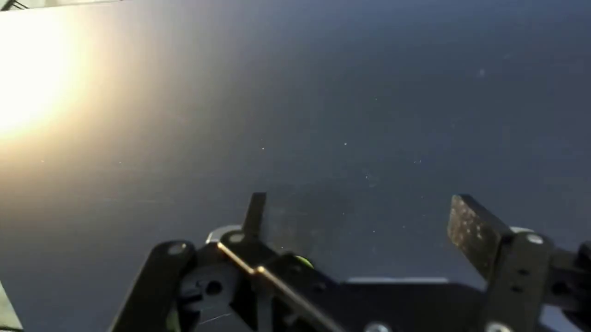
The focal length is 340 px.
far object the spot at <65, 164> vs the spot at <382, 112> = spot at <65, 164>
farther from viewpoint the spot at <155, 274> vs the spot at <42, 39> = spot at <42, 39>
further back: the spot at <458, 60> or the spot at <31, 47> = spot at <31, 47>
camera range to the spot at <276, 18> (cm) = 43.3
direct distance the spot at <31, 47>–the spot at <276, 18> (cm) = 36.2
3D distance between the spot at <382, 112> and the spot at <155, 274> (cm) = 41.0
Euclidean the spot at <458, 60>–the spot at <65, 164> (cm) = 61.2
